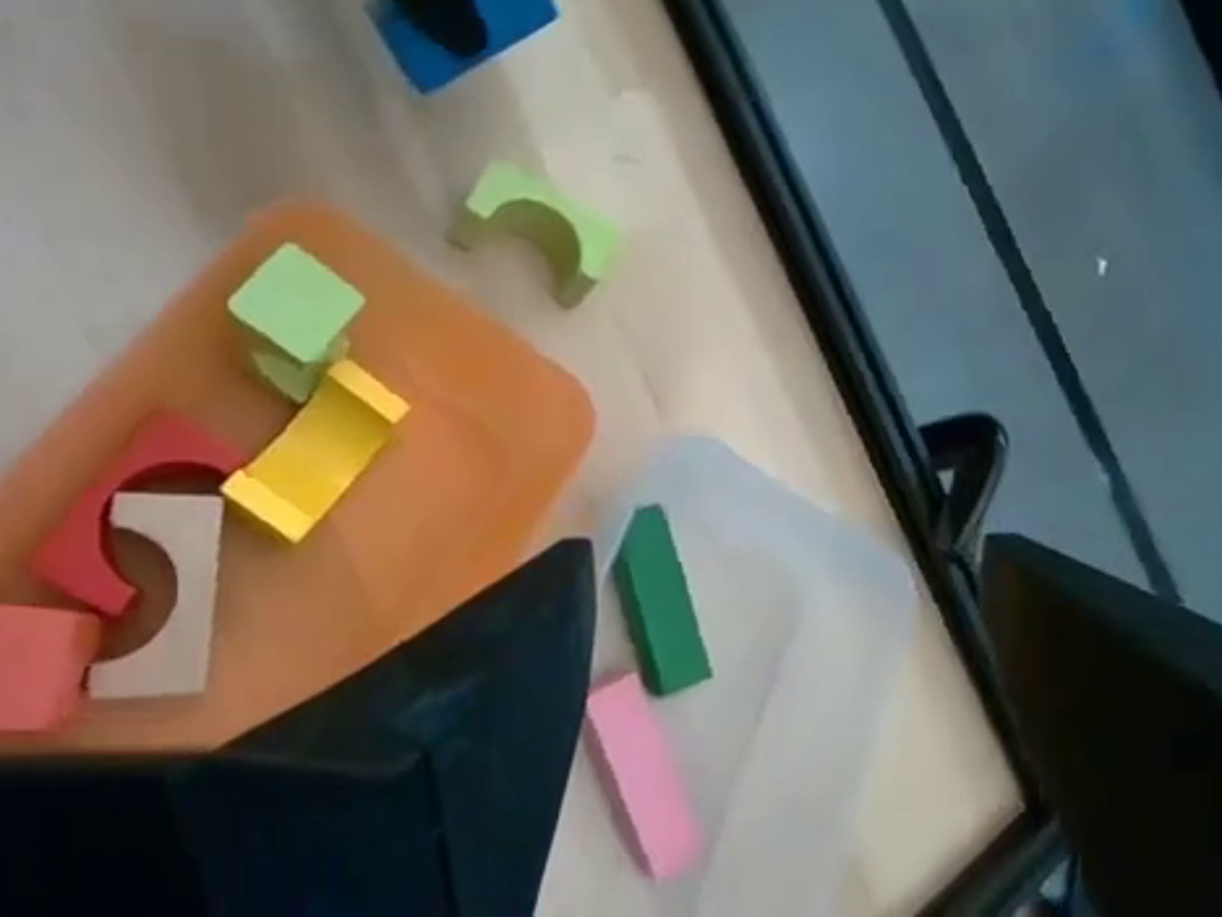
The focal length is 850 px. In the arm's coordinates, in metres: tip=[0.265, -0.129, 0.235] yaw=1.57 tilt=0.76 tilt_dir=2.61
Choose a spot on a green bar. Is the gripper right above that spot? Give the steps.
Green bar: at (656, 604)
Spot straight below the gripper: (453, 653)
Error right in the image ≈ 0.078 m
Error up in the image ≈ 0.022 m
Image right, in the arm's axes = (cos(yaw), sin(yaw)) = (cos(1.57), sin(1.57)) = (0.001, 1.000)
Image up, in the arm's axes = (-sin(yaw), cos(yaw)) = (-1.000, 0.001)
Move = error right · image right + error up · image up = 0.078 · (0.001, 1.000) + 0.022 · (-1.000, 0.001) = (-0.022, 0.078) m
Goal = tip + move = (0.265, -0.129) + (-0.022, 0.078) = (0.243, -0.051) m
Distance to move = √((-0.022)² + 0.078²) = 0.081 m
Lined up (within 0.02 m)? 0.081 ≥ 0.02, so no
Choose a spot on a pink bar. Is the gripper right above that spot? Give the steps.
Pink bar: at (633, 772)
Spot straight below the gripper: (453, 653)
Error right in the image ≈ 0.070 m
Error up in the image ≈ -0.044 m
Image right, in the arm's axes = (cos(yaw), sin(yaw)) = (cos(1.57), sin(1.57)) = (0.001, 1.000)
Image up, in the arm's axes = (-sin(yaw), cos(yaw)) = (-1.000, 0.001)
Move = error right · image right + error up · image up = 0.070 · (0.001, 1.000) + (-0.044) · (-1.000, 0.001) = (0.044, 0.070) m
Goal = tip + move = (0.265, -0.129) + (0.044, 0.070) = (0.309, -0.059) m
Distance to move = √(0.044² + 0.070²) = 0.083 m
Lined up (within 0.02 m)? 0.083 ≥ 0.02, so no
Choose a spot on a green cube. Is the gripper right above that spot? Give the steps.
Green cube: at (293, 301)
Spot straight below the gripper: (453, 653)
Error right in the image ≈ -0.070 m
Error up in the image ≈ 0.104 m
Image right, in the arm's axes = (cos(yaw), sin(yaw)) = (cos(1.57), sin(1.57)) = (0.001, 1.000)
Image up, in the arm's axes = (-sin(yaw), cos(yaw)) = (-1.000, 0.001)
Move = error right · image right + error up · image up = -0.070 · (0.001, 1.000) + 0.104 · (-1.000, 0.001) = (-0.104, -0.070) m
Goal = tip + move = (0.265, -0.129) + (-0.104, -0.070) = (0.161, -0.199) m
Distance to move = √((-0.104)² + (-0.070)²) = 0.125 m
Lined up (within 0.02 m)? 0.125 ≥ 0.02, so no
